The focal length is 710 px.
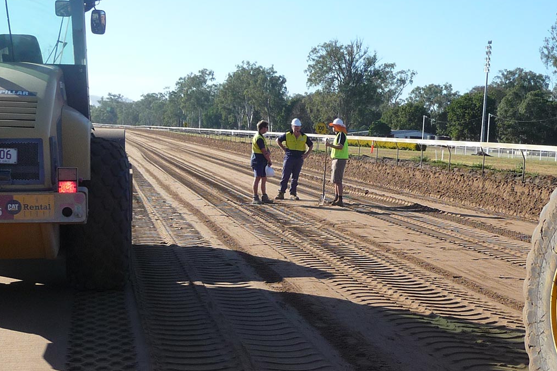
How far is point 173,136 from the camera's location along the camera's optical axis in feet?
212

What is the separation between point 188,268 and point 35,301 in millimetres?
1924

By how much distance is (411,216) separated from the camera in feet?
43.0

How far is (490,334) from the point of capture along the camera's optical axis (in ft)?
18.1

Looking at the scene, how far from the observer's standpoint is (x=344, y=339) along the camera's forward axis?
5.45 metres

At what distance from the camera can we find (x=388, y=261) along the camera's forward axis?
858cm

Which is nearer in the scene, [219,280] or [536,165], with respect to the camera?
[219,280]

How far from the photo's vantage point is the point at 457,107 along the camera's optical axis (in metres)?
76.6

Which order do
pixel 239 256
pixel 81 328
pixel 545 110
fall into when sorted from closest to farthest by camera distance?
1. pixel 81 328
2. pixel 239 256
3. pixel 545 110

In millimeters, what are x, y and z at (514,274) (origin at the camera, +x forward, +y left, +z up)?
(7834, -2672, -1017)

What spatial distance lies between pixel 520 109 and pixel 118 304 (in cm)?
6614

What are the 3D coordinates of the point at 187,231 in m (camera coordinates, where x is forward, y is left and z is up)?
(10.97, 1.36, -0.70)

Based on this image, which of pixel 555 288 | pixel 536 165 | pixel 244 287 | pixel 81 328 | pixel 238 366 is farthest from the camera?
pixel 536 165

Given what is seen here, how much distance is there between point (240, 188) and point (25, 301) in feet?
38.2

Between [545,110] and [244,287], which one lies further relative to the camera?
[545,110]

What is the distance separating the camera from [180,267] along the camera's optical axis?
824 centimetres

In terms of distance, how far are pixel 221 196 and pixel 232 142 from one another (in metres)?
34.2

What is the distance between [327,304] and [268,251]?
288 centimetres

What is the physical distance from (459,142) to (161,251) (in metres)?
15.5

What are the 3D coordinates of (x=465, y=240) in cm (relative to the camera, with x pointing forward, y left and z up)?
(1033, -278, -82)

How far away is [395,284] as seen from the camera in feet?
24.0

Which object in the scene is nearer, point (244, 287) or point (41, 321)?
point (41, 321)

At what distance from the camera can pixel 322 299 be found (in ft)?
22.0
